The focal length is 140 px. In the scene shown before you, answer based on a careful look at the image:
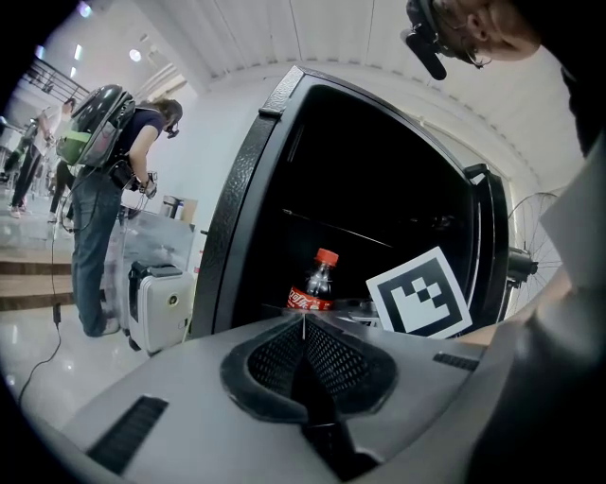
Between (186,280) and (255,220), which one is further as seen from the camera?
(186,280)

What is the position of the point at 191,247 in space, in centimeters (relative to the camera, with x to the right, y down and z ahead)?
(-89.3, 3.8, 96.8)

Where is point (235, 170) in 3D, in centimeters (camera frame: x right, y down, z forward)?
(-5.4, -5.6, 9.9)

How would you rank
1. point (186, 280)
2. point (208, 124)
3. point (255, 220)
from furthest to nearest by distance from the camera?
point (208, 124)
point (186, 280)
point (255, 220)

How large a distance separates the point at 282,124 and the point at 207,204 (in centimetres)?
120.2

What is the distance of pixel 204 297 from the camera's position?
9.0 cm

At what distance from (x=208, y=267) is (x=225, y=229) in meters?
0.03

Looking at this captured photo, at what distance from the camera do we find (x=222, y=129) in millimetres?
1070

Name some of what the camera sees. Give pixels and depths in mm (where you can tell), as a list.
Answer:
- silver suitcase [160, 304]
- bottle [315, 285]: 158 mm
- backpack [100, 142]

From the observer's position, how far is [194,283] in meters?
0.69

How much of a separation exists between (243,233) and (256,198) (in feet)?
0.09

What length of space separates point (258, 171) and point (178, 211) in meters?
1.27

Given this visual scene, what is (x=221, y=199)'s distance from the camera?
97 mm

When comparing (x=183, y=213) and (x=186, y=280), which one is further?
(x=183, y=213)

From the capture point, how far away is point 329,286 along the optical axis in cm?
16.3

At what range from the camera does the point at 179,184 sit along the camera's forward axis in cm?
105.8

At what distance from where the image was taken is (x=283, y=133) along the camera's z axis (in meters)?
0.10

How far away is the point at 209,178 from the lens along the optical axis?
1.03 m
